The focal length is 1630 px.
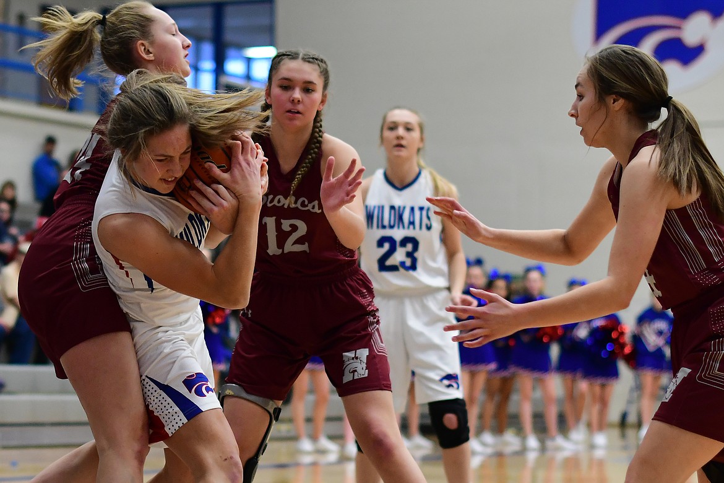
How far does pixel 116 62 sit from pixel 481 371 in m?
11.2

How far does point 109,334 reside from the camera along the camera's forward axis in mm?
4643

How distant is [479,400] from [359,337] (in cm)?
1397

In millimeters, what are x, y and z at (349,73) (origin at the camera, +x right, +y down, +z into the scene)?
(-194, -2562, 25010)

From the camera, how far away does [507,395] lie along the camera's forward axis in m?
17.4

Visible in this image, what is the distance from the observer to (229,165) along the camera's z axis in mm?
4763

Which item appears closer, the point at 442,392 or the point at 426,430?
the point at 442,392

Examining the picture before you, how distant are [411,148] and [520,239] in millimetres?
4104

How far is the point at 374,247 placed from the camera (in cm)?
964

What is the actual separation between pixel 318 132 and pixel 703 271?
2154mm

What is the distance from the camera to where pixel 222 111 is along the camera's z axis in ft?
15.4

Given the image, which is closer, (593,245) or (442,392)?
(593,245)

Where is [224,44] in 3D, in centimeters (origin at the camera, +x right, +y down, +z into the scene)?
(-273, -393, 3259)

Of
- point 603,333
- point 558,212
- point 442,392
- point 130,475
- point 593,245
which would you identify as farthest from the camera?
point 558,212

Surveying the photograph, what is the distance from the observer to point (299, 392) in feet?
47.8

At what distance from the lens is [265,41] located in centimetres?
3544

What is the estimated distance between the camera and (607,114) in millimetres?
5045

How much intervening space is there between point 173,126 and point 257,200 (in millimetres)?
354

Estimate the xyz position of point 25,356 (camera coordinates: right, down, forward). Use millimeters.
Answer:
(-3268, 1115, 15879)

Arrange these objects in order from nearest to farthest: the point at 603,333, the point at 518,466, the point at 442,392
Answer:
the point at 442,392, the point at 518,466, the point at 603,333

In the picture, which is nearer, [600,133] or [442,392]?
[600,133]

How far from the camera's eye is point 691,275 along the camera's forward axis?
466 cm

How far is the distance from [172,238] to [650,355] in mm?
13070
